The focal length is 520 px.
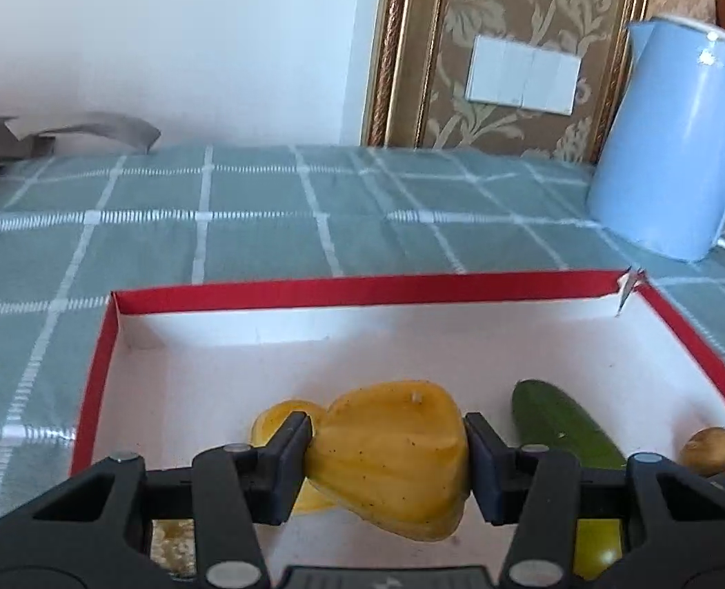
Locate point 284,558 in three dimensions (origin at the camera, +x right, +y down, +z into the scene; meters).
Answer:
(-0.029, 0.095, 0.167)

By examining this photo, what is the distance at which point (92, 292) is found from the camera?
0.286 meters

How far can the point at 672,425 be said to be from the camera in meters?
0.241

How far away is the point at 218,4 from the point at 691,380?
2.133 feet

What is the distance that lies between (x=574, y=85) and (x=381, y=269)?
51.4 centimetres

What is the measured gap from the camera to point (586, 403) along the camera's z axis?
250 mm

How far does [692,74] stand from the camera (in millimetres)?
373

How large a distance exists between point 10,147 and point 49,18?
0.723ft

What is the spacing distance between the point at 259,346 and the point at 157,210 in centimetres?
18.6

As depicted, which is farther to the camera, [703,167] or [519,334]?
[703,167]

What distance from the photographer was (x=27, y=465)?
178 mm

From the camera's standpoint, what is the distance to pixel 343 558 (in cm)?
16.9

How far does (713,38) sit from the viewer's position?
1.144 feet

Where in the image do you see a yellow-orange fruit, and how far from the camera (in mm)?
[392, 454], 120 mm

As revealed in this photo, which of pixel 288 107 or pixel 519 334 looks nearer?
pixel 519 334

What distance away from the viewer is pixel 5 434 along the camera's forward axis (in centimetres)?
18.8

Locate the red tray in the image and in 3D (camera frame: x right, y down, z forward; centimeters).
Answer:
(363, 287), at (0.1, -0.3, 26.8)

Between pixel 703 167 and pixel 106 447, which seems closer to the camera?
pixel 106 447

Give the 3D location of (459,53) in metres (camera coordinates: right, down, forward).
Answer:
(0.120, -0.308, 0.600)
